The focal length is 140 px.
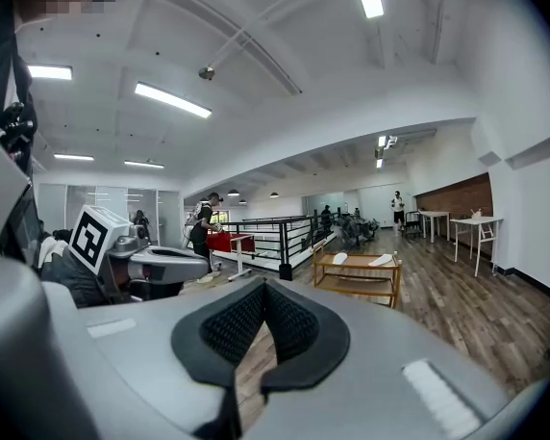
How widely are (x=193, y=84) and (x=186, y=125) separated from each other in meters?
1.48

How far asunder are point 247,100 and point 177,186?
13.999ft

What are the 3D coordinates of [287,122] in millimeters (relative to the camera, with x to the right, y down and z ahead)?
(249, -1849, 2421)

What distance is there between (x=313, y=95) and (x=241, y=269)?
11.215 ft

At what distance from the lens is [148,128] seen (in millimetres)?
2664

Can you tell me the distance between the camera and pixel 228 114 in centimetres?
287.7

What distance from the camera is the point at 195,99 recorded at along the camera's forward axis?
2.19m

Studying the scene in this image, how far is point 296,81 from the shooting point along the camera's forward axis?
1.96 meters

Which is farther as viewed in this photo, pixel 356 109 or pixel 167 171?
pixel 167 171

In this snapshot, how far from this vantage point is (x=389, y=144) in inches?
121.72

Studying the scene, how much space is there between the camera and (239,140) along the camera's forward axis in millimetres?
3197

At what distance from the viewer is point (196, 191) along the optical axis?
4.57 m

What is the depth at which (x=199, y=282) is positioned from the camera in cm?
229.5

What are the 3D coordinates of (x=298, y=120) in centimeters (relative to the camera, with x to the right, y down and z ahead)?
(45.0, -179.1, 228.2)

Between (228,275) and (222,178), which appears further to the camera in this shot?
(222,178)

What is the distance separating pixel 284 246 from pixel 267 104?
3.06 meters

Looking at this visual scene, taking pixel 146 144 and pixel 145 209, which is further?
pixel 145 209
